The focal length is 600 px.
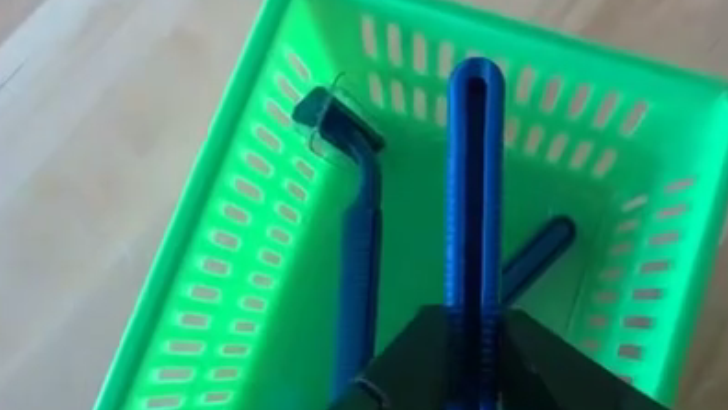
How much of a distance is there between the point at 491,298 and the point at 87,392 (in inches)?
5.64

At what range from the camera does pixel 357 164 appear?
0.592ft

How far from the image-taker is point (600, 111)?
0.14 meters

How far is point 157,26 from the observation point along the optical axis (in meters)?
0.21

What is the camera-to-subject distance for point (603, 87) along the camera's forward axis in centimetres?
13.6

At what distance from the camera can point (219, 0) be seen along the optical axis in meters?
0.21

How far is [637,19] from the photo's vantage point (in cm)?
18.9

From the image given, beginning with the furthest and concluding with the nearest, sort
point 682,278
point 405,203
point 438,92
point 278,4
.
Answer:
point 405,203, point 438,92, point 278,4, point 682,278

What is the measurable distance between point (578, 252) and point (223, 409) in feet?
0.38

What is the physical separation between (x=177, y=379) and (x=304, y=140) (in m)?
0.07

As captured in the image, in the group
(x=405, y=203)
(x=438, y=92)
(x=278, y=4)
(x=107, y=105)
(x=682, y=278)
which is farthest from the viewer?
(x=107, y=105)

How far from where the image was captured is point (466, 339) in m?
0.10

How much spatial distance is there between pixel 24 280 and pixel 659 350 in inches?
7.38

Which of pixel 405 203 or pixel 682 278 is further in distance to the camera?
pixel 405 203

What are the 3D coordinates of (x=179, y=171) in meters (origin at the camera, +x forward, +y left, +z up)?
(0.199, 0.059, 0.010)

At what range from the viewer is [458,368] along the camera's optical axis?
9.4 cm

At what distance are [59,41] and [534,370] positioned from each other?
0.20m

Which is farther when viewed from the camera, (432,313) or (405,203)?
(405,203)

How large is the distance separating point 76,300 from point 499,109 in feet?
0.50

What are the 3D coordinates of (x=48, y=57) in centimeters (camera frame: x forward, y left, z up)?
(21.6, 10.7, 5.0)

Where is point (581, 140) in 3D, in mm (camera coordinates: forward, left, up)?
(159, -60, 18)

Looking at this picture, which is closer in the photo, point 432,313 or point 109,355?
point 432,313

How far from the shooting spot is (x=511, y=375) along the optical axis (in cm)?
8.8
